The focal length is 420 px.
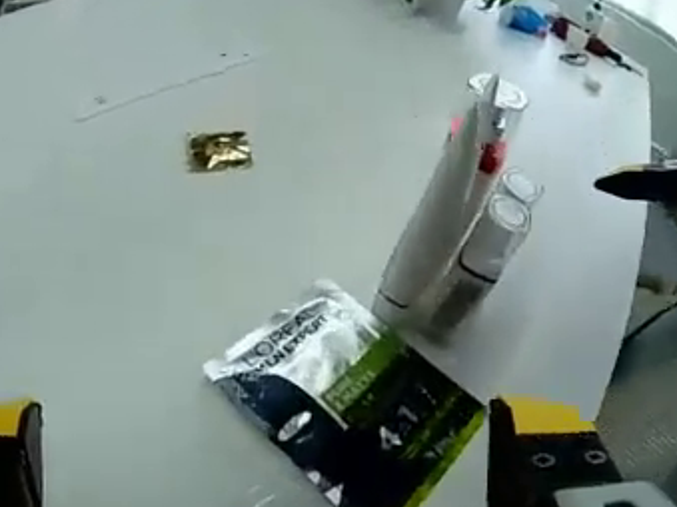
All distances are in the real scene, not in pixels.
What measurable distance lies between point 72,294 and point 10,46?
58.5 cm

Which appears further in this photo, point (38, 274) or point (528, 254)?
point (528, 254)

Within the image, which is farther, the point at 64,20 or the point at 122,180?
the point at 64,20

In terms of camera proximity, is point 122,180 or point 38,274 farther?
point 122,180

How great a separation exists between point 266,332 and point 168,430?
9.4cm

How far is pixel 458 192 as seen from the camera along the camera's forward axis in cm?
20.6

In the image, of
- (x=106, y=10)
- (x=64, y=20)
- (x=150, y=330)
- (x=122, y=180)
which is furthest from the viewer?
(x=106, y=10)

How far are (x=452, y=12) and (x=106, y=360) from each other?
1.027 metres

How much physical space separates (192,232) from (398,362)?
0.623ft

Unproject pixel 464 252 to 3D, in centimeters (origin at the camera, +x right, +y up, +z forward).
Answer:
(7.4, 0.0, 24.2)

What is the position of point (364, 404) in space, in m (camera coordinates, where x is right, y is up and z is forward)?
(0.019, -0.097, 0.261)

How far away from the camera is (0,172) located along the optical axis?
0.323 meters

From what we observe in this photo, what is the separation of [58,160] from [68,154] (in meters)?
0.013

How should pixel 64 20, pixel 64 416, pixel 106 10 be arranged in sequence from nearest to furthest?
1. pixel 64 416
2. pixel 64 20
3. pixel 106 10

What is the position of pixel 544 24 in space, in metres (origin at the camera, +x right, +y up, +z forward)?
(0.648, 0.649, 1.024)

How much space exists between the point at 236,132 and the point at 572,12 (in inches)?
88.40

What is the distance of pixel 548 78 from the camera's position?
774mm

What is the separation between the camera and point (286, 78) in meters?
0.528

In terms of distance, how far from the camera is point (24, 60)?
0.474 m

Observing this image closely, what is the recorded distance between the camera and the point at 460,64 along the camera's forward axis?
0.695m

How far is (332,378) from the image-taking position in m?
0.268

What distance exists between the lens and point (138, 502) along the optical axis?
0.192 m

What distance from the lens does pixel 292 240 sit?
1.127 feet
